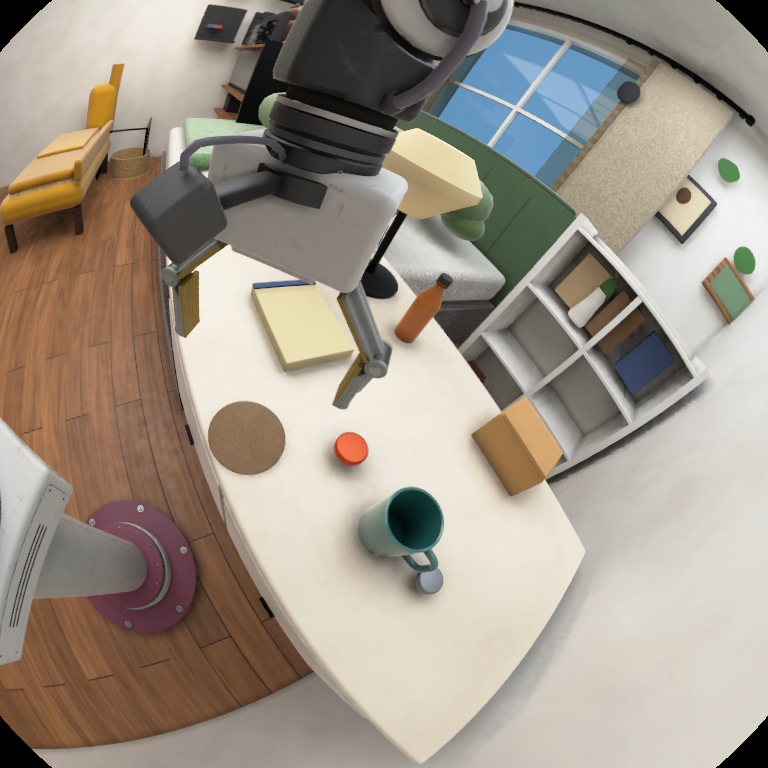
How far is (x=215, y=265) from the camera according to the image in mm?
560

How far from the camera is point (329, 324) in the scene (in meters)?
0.57

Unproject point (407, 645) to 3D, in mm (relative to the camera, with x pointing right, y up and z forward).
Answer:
(33, -371, 322)

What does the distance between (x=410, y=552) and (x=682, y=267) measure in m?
2.31

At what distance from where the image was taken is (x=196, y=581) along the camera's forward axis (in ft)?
2.47

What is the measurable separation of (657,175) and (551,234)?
90.1cm

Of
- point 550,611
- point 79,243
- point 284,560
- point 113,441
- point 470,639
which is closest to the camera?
point 284,560

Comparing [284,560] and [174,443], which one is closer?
[284,560]

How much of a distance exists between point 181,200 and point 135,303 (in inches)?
69.17

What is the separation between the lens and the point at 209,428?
382 mm

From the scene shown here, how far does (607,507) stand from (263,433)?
42.47 inches

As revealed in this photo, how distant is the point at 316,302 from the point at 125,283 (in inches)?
60.52

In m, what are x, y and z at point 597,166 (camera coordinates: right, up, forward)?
(1.398, 1.424, 1.293)

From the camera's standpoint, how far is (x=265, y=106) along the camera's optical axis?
1240 millimetres

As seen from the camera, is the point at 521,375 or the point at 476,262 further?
the point at 476,262

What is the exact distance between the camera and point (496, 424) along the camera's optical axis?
1.840 feet

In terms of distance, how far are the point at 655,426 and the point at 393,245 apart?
153.3cm

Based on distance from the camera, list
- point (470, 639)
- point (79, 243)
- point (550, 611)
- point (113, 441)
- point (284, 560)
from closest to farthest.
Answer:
point (284, 560), point (470, 639), point (550, 611), point (113, 441), point (79, 243)

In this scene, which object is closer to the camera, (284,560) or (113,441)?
(284,560)

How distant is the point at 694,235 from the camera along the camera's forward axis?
1063mm

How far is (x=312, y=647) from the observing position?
0.28 metres

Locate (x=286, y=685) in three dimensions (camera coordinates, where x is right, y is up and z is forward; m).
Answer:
(-0.346, -1.069, 0.667)

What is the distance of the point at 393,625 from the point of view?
335mm
